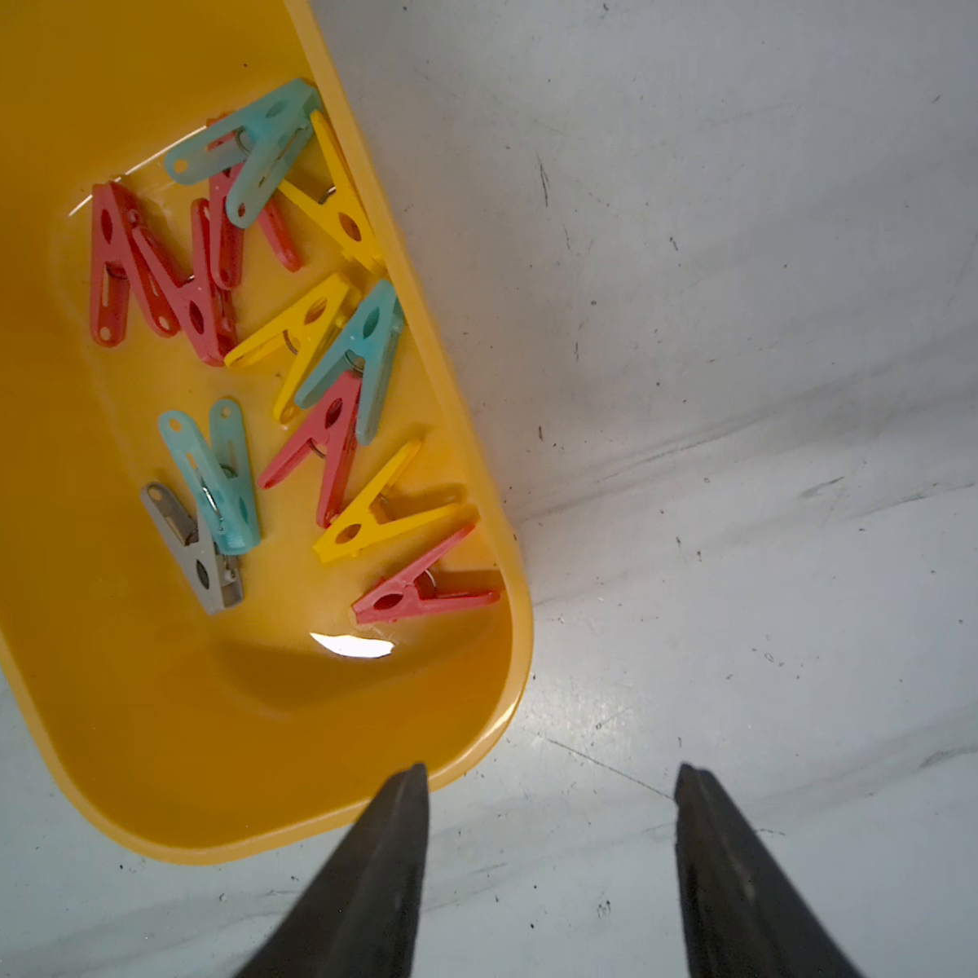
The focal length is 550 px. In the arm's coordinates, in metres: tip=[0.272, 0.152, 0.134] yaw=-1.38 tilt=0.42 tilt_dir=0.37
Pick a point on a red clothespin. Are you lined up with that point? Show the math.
Red clothespin: at (405, 596)
Spot straight below the gripper: (584, 608)
Gap right in the picture ≈ -0.067 m
Gap up in the picture ≈ 0.006 m
Picture right, in the arm's axes = (cos(yaw), sin(yaw)) = (cos(-1.38), sin(-1.38)) = (0.190, -0.982)
Picture up, in the arm's axes = (-sin(yaw), cos(yaw)) = (0.982, 0.190)
Move = gap right × picture right + gap up × picture up = -0.067 × (0.190, -0.982) + 0.006 × (0.982, 0.190) = (-0.007, 0.067) m
Goal = tip + move = (0.272, 0.152) + (-0.007, 0.067) = (0.265, 0.219) m
Length of the move = √((-0.007)² + 0.067²) = 0.067 m
Lined up (within 0.02 m)? 0.067 ≥ 0.02, so no
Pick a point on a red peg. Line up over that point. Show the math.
Red peg: at (117, 215)
Spot straight below the gripper: (584, 608)
Gap right in the picture ≈ -0.176 m
Gap up in the picture ≈ 0.140 m
Picture right, in the arm's axes = (cos(yaw), sin(yaw)) = (cos(-1.38), sin(-1.38)) = (0.190, -0.982)
Picture up, in the arm's axes = (-sin(yaw), cos(yaw)) = (0.982, 0.190)
Move = gap right × picture right + gap up × picture up = -0.176 × (0.190, -0.982) + 0.140 × (0.982, 0.190) = (0.104, 0.199) m
Goal = tip + move = (0.272, 0.152) + (0.104, 0.199) = (0.376, 0.351) m
Length of the move = √(0.104² + 0.199²) = 0.225 m
Lined up before moving (within 0.02 m)? 0.225 ≥ 0.02, so no
